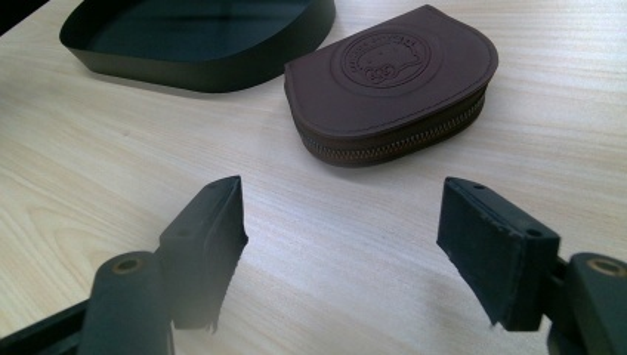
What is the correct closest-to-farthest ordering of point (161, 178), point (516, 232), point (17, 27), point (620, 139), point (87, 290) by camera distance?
point (516, 232), point (620, 139), point (87, 290), point (161, 178), point (17, 27)

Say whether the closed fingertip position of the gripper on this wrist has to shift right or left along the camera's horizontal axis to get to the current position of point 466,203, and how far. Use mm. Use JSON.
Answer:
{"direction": "right", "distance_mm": 32}

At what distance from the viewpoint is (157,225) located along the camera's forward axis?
0.613 ft

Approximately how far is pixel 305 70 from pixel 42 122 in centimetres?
26.3

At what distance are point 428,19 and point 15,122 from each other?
37.1 centimetres

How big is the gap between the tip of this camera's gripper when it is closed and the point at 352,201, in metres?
0.05

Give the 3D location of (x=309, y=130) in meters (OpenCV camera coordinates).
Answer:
(-0.002, -0.023, 0.163)

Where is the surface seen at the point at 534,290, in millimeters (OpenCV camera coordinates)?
(48, 25, 69)

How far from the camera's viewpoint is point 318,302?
141mm

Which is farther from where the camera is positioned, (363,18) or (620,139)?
(363,18)

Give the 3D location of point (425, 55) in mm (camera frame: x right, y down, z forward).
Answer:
(59, -64, 169)

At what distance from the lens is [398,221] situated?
151 mm

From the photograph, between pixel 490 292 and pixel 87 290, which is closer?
pixel 490 292

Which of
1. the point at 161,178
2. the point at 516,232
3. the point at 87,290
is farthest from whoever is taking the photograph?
the point at 161,178

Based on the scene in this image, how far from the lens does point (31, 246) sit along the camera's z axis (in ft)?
0.67

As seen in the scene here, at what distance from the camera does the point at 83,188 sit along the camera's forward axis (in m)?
0.22

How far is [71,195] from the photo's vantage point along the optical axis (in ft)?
0.73

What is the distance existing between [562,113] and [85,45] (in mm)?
430

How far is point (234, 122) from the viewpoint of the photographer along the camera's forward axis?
0.22 metres

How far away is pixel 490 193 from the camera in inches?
3.41

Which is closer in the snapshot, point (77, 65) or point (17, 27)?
point (77, 65)

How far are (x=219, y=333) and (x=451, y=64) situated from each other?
0.17 m

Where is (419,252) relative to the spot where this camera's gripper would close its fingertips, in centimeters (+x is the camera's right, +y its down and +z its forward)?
(3.8, 2.6, 2.9)

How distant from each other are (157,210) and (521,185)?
195 millimetres

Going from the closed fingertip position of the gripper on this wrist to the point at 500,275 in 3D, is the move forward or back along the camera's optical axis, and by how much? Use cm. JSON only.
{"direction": "back", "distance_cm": 3.9}

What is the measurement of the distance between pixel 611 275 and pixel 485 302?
1.08 inches

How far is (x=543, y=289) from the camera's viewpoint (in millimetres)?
69
